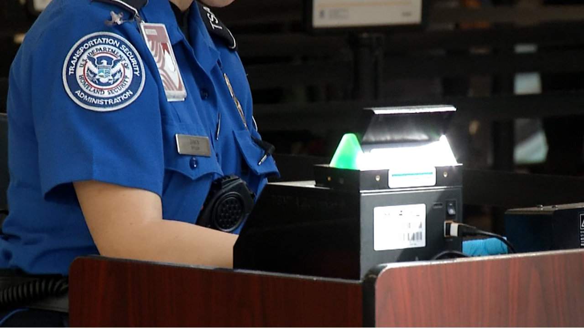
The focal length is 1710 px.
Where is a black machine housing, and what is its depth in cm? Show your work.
Location: (347, 214)
Opposite edges: (233, 258), (461, 170)
Span in the image = sqrt((461 - 233)**2 + (258 - 170)**2) = 244 px
True span ~ 25.0 cm
Depth = focal length * true span / span in the image = 1710 * 25.0 / 244 = 175.2 cm
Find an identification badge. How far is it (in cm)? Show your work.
Location: (164, 60)
Opposite edges: (150, 23), (180, 101)
Span in the image = sqrt((180 - 150)**2 + (101 - 23)**2) = 84 px
True span ~ 10.3 cm
Depth = focal length * true span / span in the image = 1710 * 10.3 / 84 = 209.7 cm
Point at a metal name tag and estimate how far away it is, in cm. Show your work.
Location: (193, 145)
Opposite edges: (176, 141), (210, 149)
Span in the image = sqrt((210 - 176)**2 + (149 - 141)**2) = 35 px
True span ~ 4.3 cm
Depth = focal length * true span / span in the image = 1710 * 4.3 / 35 = 210.1 cm
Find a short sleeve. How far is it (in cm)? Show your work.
Location: (95, 109)
Opposite edges: (72, 23), (109, 182)
Span in the image = sqrt((109 - 72)**2 + (182 - 23)**2) = 163 px
True span ~ 19.1 cm
Depth = focal length * true span / span in the image = 1710 * 19.1 / 163 = 200.4 cm
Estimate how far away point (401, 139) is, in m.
1.759
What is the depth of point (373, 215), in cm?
171.8
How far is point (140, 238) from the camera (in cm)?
192.5
